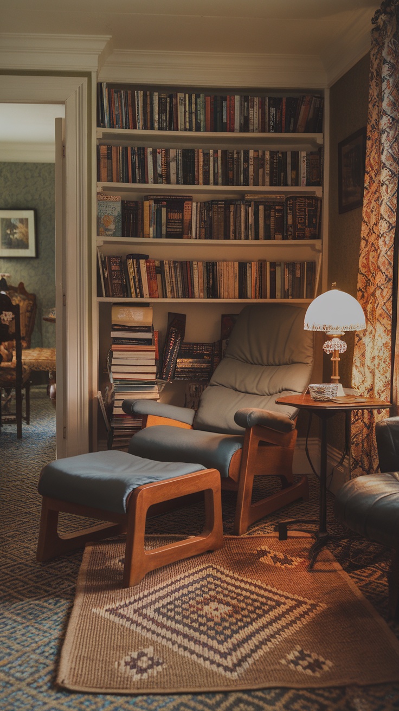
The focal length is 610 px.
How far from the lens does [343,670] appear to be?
1.57 meters

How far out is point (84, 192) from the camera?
11.4ft

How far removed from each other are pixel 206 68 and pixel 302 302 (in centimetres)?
148

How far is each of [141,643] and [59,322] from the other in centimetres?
217

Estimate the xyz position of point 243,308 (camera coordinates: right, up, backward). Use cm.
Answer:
(27, 29, -365)

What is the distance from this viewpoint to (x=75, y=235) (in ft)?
11.4

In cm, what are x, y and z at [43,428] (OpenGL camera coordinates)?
(-129, -60, -501)

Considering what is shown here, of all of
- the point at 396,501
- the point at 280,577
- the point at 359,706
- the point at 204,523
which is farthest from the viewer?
the point at 204,523

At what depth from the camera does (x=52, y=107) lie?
5000 mm

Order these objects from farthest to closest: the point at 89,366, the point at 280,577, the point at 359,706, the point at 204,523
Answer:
1. the point at 89,366
2. the point at 204,523
3. the point at 280,577
4. the point at 359,706

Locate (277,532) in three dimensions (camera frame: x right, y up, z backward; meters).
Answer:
(0.34, -0.77, -2.62)

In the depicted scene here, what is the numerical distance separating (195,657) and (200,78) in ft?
10.2

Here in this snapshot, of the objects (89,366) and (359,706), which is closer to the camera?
(359,706)

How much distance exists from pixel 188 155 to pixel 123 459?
6.47ft

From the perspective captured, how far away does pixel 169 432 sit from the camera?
279 centimetres

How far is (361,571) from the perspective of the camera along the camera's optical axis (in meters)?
2.23

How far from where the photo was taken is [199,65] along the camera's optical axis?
353 centimetres

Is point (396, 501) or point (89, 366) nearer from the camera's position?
point (396, 501)

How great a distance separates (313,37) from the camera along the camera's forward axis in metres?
3.25

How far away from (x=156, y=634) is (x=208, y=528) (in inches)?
26.1

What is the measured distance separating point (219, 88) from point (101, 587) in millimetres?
2874

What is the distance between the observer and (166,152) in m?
3.56

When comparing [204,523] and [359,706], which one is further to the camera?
[204,523]
